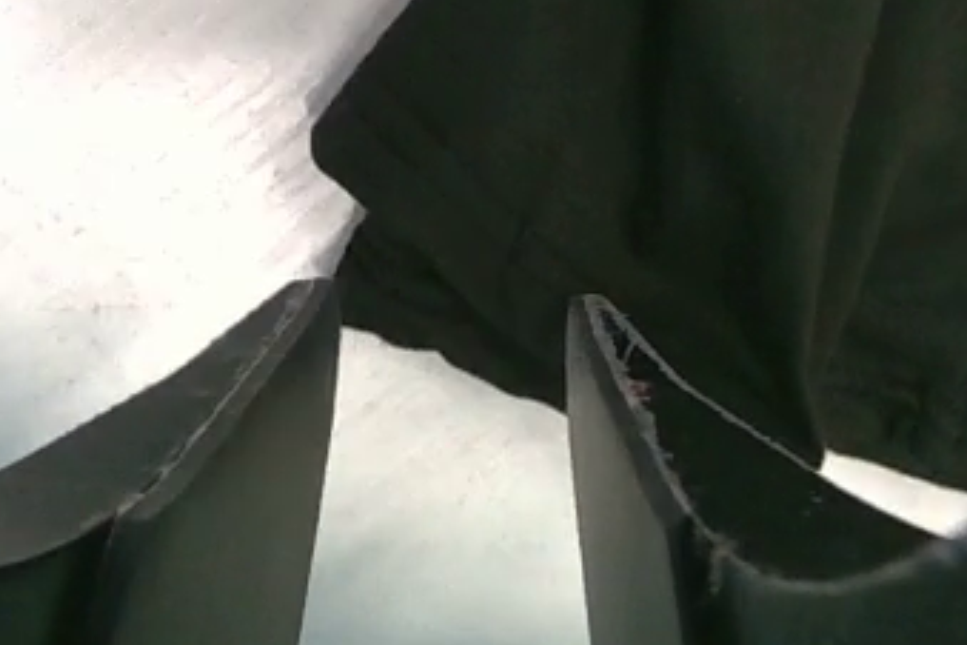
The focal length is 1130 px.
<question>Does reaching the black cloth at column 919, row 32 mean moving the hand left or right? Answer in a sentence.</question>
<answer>The lateral correction needed for the black cloth at column 919, row 32 is to the right.</answer>
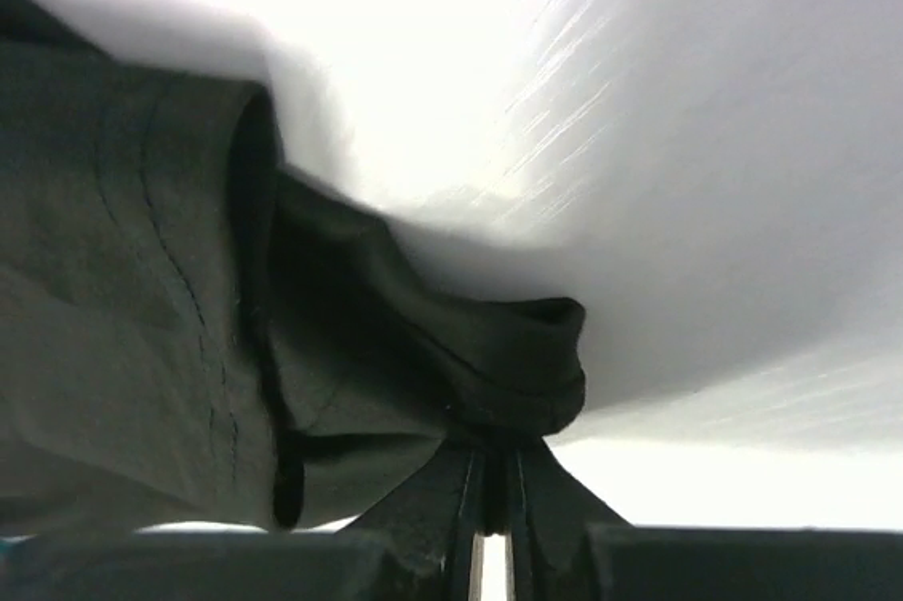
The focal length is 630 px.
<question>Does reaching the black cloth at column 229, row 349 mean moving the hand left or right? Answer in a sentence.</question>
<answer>The lateral correction needed for the black cloth at column 229, row 349 is to the left.</answer>
